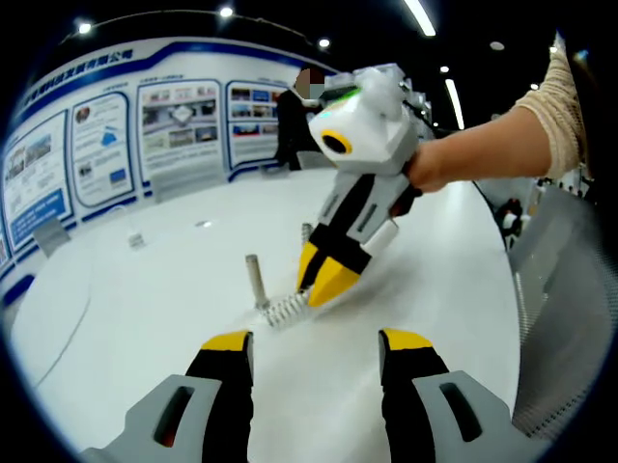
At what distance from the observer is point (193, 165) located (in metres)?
0.880

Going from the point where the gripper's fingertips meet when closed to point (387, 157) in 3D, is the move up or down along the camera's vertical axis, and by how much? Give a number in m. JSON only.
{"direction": "up", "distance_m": 0.115}

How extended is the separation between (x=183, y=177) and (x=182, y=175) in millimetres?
12

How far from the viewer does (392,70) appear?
154.2cm

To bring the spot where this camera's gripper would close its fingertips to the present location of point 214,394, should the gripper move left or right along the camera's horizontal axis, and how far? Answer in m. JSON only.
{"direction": "left", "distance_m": 0.036}

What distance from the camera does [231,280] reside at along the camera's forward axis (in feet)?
0.782

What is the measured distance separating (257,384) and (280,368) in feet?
0.073

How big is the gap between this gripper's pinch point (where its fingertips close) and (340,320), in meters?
0.068

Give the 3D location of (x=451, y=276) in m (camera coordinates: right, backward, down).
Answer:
(0.179, -0.218, 0.051)

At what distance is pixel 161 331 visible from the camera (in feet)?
0.495

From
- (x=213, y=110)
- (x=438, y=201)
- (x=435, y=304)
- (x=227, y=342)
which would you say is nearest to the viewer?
(x=227, y=342)

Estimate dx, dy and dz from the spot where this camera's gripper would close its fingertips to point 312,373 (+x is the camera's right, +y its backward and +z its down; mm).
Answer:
(-4, -11, 42)

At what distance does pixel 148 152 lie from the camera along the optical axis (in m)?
1.340

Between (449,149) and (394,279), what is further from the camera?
(394,279)

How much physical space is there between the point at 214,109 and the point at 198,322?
2.286 m

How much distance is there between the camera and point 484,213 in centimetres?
45.6

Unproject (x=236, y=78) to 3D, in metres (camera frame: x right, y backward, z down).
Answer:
(-0.871, -1.699, -1.805)

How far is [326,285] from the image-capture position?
15.9cm

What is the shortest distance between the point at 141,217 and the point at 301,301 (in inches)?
29.43

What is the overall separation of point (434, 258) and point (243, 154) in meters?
2.307

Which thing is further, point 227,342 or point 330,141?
point 330,141

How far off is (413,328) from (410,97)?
2904 mm

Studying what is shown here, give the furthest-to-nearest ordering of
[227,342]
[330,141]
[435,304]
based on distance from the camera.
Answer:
[435,304]
[330,141]
[227,342]

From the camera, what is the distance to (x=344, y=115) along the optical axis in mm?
123

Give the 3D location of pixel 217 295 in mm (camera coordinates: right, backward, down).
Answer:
(-108, -210, 67)

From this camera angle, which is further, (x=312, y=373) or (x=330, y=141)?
(x=330, y=141)

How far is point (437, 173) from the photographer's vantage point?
157 millimetres
